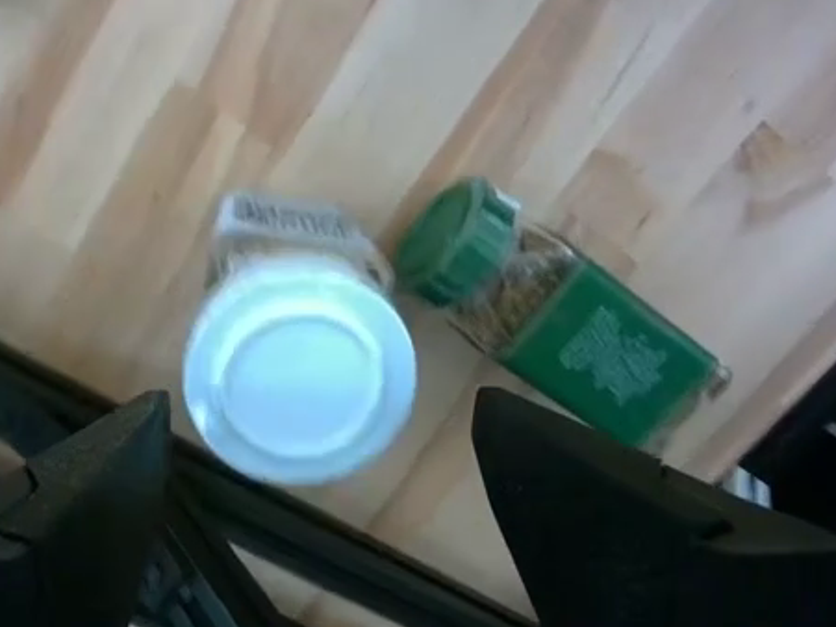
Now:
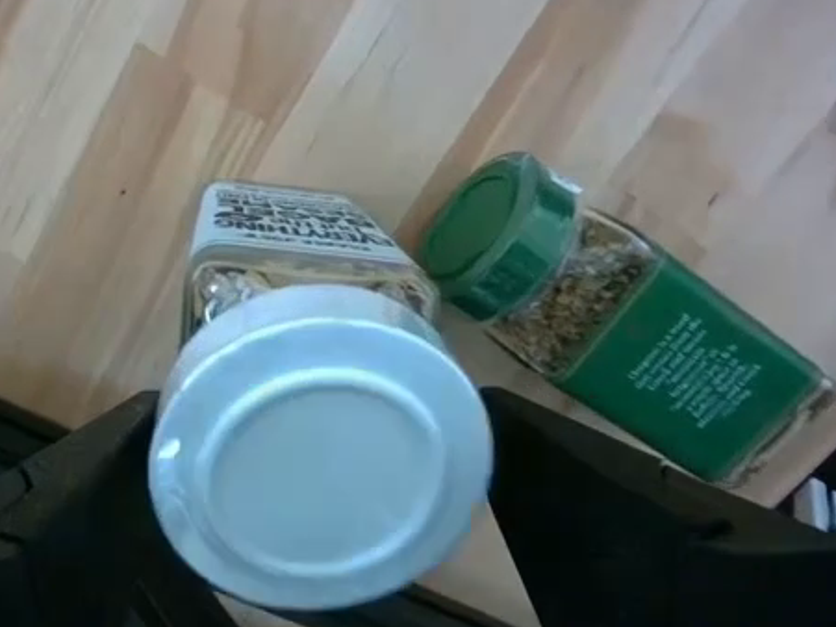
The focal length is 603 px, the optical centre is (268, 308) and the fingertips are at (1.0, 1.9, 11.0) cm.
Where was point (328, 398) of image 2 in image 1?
[306, 327]
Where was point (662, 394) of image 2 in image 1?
[588, 374]
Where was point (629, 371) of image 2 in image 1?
[559, 353]
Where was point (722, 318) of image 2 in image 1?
[633, 312]
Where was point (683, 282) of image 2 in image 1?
[600, 282]
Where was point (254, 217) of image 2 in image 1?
[262, 216]
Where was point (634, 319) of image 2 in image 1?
[562, 310]
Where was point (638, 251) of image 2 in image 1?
[565, 256]
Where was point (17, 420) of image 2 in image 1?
[63, 385]
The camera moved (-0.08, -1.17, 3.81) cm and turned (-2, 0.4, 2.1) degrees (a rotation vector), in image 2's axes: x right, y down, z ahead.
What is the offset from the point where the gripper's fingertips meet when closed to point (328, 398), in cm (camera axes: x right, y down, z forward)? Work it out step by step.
In image 1: (306, 327)
Lens distortion: small
With the camera's turn undone = (306, 327) rotated by (2, -0.4, -2.1) degrees = (302, 305)
Shift in y = 305 − 398 = -93 px
Pixels from centre = 305 − 308 = -3 px
Depth = (focal length × move down − pixels from centre × move ahead) ÷ shift = (603 × (-1.17) − (-3) × 3.81) ÷ (-93) = (-705.51 − (-11.43)) ÷ (-93) = -694.08 ÷ (-93) = 7.5 cm
Right of the camera = (x − centre x) × depth ÷ focal length = (328 − 268) × 7.5 ÷ 603 = 0.7 cm
Down from the camera = (y − centre y) × depth ÷ focal length = (398 − 308) × 7.5 ÷ 603 = 1.1 cm
From the fingertips = (right, down, depth) − fingertips = (0.7, 1.1, 7.5) − (1.0, 1.9, 11.0) = (-0.3, -0.8, -3.5) cm
Between the fingers? no
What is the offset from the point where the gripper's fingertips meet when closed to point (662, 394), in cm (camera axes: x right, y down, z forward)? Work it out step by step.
In image 1: (588, 374)
Lens distortion: small
With the camera's turn undone = (588, 374) rotated by (2, -0.4, -2.1) degrees = (584, 341)
Shift in x = 584 − 662 = -78 px
Pixels from centre = 584 − 268 = 316 px
Depth = (focal length × move right − pixels from centre × move ahead) ÷ shift = (603 × (-0.08) − 316 × 3.81) ÷ (-78) = (-48.24 − 1203.96) ÷ (-78) = -1252.2 ÷ (-78) = 16.1 cm
Right of the camera = (x − centre x) × depth ÷ focal length = (662 − 268) × 16.1 ÷ 603 = 10.5 cm
Down from the camera = (y − centre y) × depth ÷ focal length = (394 − 308) × 16.1 ÷ 603 = 2.3 cm
From the fingertips = (right, down, depth) − fingertips = (10.5, 2.3, 16.1) − (1.0, 1.9, 11.0) = (9.5, 0.4, 5.1) cm
Between the fingers? no
